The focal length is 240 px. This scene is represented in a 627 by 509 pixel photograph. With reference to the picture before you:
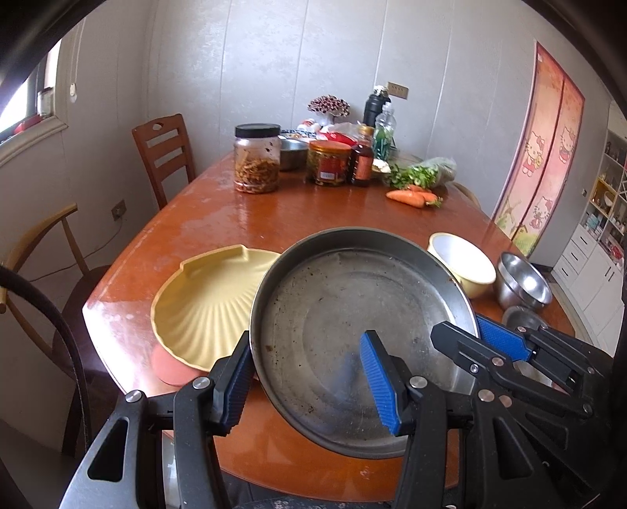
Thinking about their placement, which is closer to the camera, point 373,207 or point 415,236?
point 415,236

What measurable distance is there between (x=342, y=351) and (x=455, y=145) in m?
1.548

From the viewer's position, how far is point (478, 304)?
28.6 cm

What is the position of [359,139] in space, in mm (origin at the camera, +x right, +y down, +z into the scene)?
(115, -315, 495)

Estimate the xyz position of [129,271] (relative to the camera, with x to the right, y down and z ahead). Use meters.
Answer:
(-0.248, -0.004, 0.262)

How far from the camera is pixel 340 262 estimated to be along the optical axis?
16.0 cm

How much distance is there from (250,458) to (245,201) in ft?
1.358

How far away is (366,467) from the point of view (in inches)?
5.37

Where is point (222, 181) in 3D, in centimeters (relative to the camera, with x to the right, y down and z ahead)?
(-20.5, -21.4, 50.3)

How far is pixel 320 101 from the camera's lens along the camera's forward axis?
897mm

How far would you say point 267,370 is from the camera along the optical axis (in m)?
0.110

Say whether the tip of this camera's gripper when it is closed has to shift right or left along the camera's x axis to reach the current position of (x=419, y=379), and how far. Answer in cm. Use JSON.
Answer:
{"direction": "right", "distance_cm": 4.0}

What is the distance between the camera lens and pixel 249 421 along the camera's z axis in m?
0.159

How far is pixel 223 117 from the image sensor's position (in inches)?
39.92

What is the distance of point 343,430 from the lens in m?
0.100

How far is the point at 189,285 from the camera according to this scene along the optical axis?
22.6 centimetres

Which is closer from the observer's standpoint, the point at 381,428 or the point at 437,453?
the point at 437,453

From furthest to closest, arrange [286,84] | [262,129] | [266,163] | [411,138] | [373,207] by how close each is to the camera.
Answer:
[411,138] → [286,84] → [373,207] → [266,163] → [262,129]

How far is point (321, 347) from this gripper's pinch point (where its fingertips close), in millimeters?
9

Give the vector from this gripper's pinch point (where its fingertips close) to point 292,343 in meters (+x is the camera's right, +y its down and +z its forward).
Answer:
(-0.010, 0.003, -0.003)

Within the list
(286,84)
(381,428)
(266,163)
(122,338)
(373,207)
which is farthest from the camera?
(286,84)

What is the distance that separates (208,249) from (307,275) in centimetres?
21.7

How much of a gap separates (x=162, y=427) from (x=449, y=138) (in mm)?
1606

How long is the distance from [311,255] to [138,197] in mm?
1408

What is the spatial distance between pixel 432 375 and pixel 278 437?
0.396 ft

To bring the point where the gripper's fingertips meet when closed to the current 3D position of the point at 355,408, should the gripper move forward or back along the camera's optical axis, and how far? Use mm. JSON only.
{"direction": "back", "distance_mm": 20}
